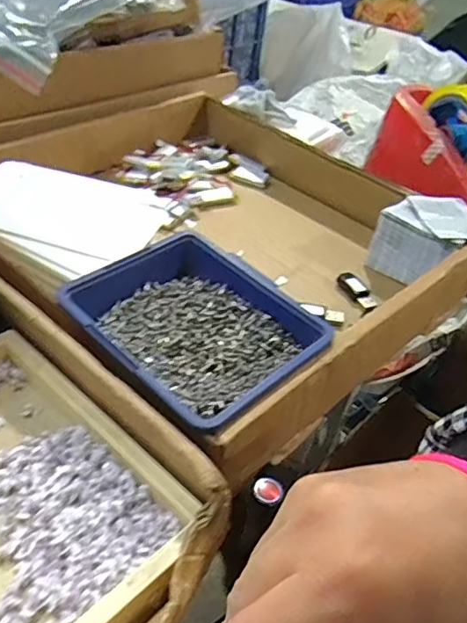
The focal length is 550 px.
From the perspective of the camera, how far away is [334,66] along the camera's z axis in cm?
176.1

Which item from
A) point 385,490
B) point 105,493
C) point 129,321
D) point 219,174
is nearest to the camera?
point 385,490

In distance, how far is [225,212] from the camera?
0.560 metres

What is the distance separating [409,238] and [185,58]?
14.10 inches

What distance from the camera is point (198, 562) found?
24.9 centimetres

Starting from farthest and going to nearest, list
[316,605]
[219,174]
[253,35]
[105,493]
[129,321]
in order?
[253,35] > [219,174] > [129,321] > [105,493] > [316,605]

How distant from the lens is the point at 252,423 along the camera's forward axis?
297 mm

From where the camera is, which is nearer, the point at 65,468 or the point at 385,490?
the point at 385,490

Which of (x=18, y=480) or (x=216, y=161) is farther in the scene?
(x=216, y=161)

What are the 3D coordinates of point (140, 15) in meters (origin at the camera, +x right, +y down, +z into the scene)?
(-0.096, -0.301, 0.576)

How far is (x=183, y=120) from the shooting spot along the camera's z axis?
0.657 meters

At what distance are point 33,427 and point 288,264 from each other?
278 mm

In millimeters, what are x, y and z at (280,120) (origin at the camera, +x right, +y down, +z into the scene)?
(52, -211, 628)

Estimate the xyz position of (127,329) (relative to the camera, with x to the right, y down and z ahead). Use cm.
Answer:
(-6.9, 1.2, 35.4)

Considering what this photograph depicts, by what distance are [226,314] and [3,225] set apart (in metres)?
0.225

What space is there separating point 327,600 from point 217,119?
1.929 feet

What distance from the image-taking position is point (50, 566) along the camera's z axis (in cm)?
25.5

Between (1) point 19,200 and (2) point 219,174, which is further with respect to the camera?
(2) point 219,174

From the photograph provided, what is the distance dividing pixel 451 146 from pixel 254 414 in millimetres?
364

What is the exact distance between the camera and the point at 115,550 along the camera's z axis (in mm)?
268

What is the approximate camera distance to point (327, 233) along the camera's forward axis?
21.34 inches

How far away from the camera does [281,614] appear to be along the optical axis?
0.153 m

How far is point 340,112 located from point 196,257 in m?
1.083
